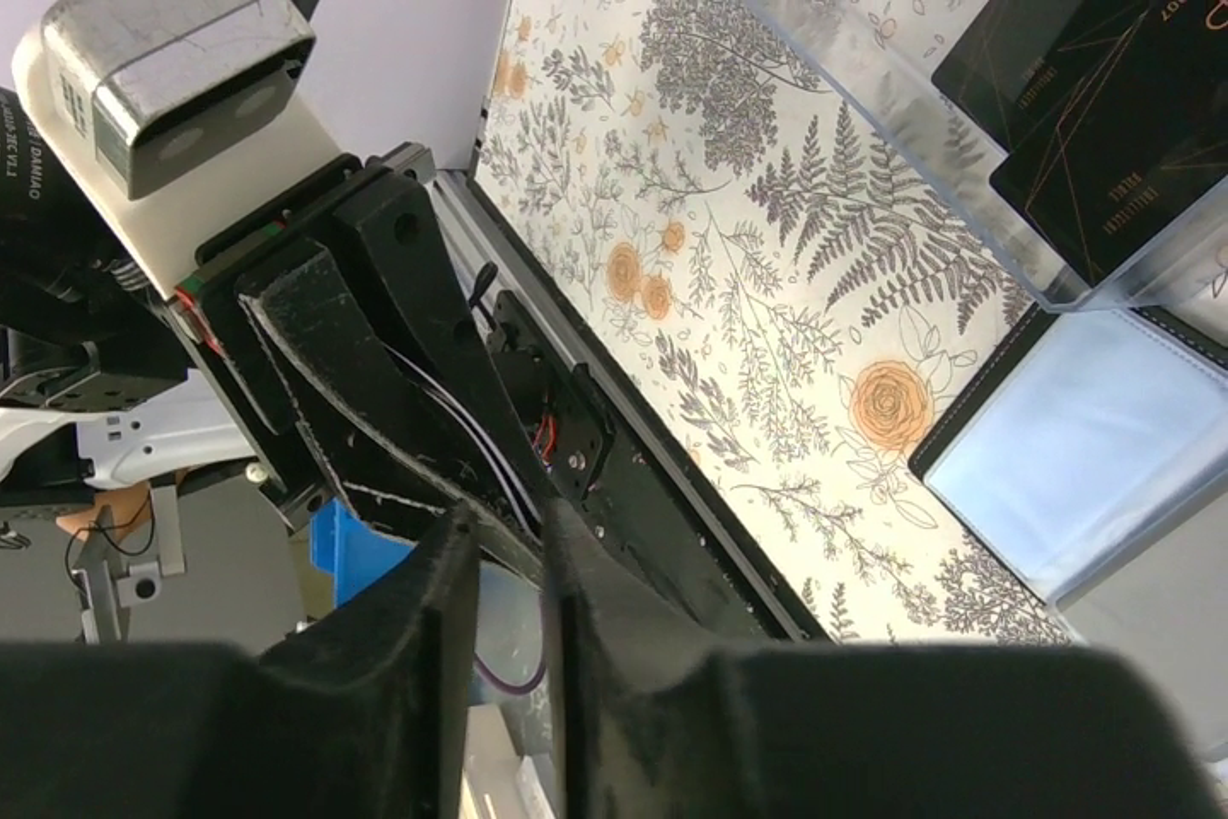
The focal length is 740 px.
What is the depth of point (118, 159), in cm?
13.6
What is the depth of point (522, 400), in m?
0.58
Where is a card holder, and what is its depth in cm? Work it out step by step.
Location: (1075, 444)
Opposite edges: (982, 541), (1188, 327)
Apparent size = sqrt((1188 - 982)^2 + (541 - 327)^2) = 297 px
Actual size ≈ 9.9 cm
Depth = focal length * actual size / apparent size = 740 * 9.9 / 297 = 24.7 cm
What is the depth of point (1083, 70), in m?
0.24
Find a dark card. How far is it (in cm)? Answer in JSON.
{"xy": [1114, 166], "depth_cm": 20.8}
